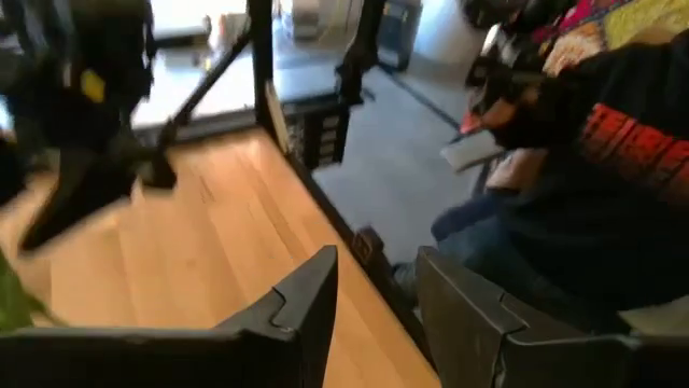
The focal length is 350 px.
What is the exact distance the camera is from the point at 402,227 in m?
1.880

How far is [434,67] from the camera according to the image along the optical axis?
132.00 inches

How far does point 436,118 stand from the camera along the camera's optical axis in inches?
107.72

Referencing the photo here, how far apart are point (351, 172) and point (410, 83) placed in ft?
4.519

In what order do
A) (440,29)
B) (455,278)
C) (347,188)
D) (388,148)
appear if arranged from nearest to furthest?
(455,278) → (347,188) → (388,148) → (440,29)

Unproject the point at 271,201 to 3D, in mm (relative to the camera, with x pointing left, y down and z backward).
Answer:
(149, 7, -681)

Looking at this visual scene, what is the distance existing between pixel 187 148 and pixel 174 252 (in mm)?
280

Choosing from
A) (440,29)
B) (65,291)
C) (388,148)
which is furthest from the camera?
(440,29)

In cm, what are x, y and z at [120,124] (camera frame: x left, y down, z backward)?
(19.9, -6.3, -30.1)

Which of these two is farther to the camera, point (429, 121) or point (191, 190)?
point (429, 121)

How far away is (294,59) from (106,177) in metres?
3.104

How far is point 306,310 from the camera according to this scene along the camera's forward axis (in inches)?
2.46

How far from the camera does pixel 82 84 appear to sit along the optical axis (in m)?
0.270

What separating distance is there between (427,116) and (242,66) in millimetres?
2177

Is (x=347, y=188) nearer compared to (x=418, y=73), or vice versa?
(x=347, y=188)

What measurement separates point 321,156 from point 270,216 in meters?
0.376

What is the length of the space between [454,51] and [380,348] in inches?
129.77

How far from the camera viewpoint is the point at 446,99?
294.9cm

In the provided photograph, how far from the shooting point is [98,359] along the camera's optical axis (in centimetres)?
3.6

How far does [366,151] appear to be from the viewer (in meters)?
2.320

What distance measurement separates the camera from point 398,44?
10.461ft

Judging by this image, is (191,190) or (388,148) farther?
(388,148)

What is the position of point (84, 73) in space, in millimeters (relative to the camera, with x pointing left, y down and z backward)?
(205, -96, -268)
